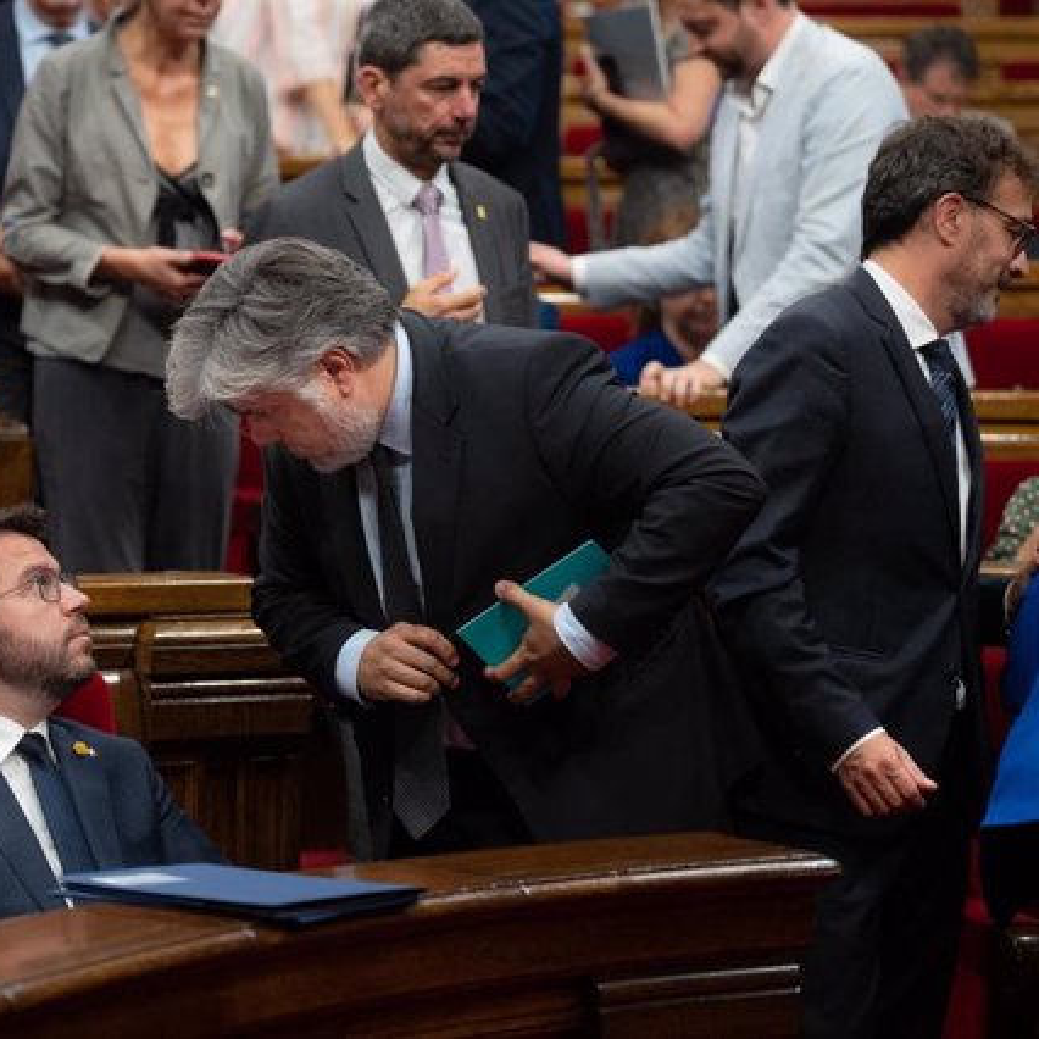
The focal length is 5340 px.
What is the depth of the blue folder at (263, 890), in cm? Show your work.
Opposite edges: (71, 875), (403, 909)
Actual size ≈ 25.7 cm
Apparent size = √((403 − 71)² + (909 − 875)²) = 334 px
Distance from the camera = focal length × actual size ÷ apparent size = 5340 × 25.7 ÷ 334 = 410.9 cm
